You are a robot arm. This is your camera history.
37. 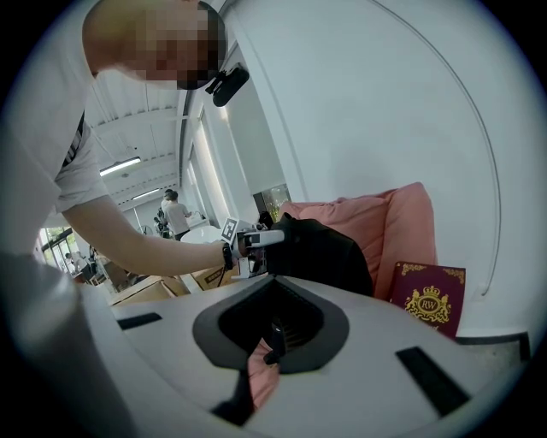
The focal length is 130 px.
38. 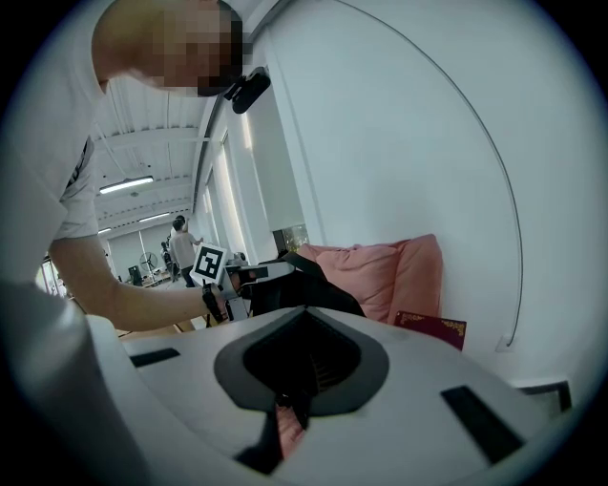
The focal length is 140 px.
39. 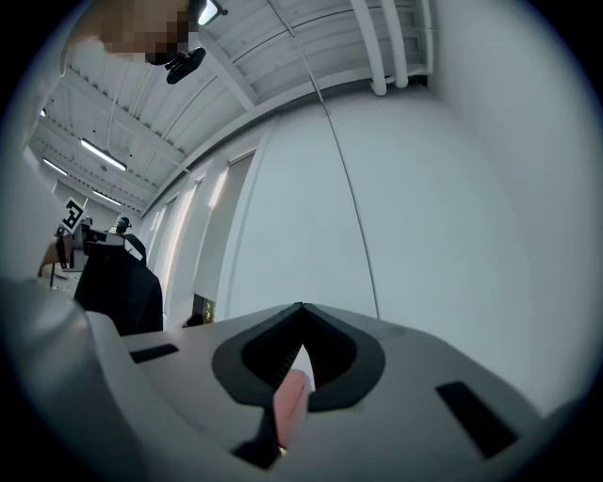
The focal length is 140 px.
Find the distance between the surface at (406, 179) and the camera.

The depth is 51cm.

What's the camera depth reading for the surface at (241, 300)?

Depth: 67cm.

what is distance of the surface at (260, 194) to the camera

About 87cm from the camera.

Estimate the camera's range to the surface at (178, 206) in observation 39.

184cm or so.

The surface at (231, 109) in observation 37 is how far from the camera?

114cm.

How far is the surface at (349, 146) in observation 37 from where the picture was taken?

42cm from the camera.

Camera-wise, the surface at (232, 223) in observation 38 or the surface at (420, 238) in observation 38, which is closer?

The surface at (420, 238) in observation 38 is the nearer one.

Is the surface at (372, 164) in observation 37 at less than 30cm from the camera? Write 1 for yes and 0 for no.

0

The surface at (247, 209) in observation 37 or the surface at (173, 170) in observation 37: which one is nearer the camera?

The surface at (247, 209) in observation 37, I think.

